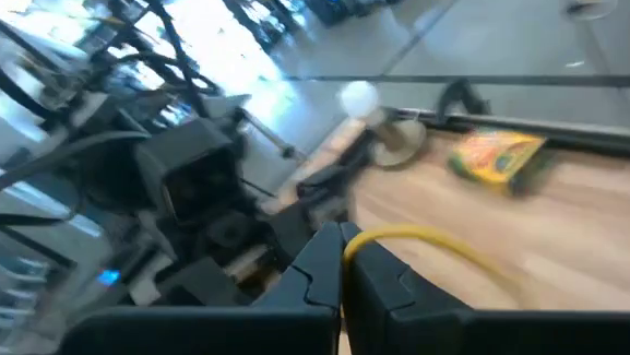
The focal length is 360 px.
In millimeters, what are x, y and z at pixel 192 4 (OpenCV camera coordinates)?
(-1428, -2013, 4064)

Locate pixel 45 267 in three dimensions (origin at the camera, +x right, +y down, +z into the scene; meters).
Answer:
(-3.206, 1.065, 4.113)

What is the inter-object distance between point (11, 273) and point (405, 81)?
447.3 centimetres

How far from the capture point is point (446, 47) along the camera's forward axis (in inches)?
102.14

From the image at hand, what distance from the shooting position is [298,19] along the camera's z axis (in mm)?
4654

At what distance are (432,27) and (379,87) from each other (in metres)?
0.737

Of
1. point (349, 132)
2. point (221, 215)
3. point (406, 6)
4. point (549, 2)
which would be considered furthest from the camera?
point (406, 6)

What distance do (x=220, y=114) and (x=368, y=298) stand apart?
0.997 metres

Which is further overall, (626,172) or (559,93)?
(559,93)

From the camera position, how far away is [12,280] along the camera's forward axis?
3699 mm

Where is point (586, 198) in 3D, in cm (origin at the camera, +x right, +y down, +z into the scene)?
(27.8, 2.1, 36.1)

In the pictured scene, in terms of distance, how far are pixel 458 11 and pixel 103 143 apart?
3.242m

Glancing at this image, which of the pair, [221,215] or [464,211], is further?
[464,211]

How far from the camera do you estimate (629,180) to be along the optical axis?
0.347 metres

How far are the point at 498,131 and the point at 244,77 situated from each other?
4.319 meters

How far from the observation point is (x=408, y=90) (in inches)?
99.17

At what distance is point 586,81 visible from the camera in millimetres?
1555

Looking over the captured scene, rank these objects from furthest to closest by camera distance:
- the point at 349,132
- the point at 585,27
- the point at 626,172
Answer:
1. the point at 585,27
2. the point at 349,132
3. the point at 626,172

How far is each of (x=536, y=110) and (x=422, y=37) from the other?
1.615 meters

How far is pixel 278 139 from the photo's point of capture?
1322 millimetres

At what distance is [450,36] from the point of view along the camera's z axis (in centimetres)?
266.2

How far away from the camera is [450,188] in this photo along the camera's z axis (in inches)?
19.22

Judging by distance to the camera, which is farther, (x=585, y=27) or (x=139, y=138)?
(x=585, y=27)
